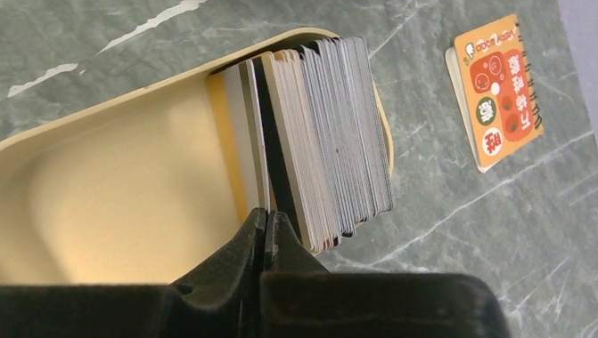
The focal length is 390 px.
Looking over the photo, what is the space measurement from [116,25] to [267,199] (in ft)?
0.357

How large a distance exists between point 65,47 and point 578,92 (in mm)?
444

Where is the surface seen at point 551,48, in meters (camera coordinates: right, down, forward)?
(0.233, -0.112, 0.363)

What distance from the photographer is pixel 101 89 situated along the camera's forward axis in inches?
6.92

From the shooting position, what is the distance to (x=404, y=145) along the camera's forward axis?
27.5cm

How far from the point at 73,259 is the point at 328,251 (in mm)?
143

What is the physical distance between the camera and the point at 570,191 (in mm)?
393

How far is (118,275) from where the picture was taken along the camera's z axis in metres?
0.179

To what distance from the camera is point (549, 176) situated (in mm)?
372

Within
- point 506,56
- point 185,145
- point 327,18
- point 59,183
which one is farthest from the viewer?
point 506,56

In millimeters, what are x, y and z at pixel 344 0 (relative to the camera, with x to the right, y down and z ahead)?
(28, -106, 244)

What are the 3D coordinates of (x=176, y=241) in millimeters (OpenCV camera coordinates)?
(-62, 37, 192)

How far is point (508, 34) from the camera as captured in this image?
0.309m

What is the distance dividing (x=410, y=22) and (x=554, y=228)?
0.842 feet

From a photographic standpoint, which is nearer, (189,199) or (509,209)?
(189,199)

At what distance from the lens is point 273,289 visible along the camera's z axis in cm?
3.4

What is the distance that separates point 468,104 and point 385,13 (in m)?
0.096

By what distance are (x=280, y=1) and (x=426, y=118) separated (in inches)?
5.34

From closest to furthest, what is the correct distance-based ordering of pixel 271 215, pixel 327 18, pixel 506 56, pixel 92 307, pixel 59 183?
pixel 92 307 → pixel 271 215 → pixel 59 183 → pixel 327 18 → pixel 506 56

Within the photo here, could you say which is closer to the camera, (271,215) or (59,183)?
(271,215)

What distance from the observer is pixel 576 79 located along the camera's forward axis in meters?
0.389

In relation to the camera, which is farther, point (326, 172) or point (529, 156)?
point (529, 156)

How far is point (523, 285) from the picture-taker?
0.358 m
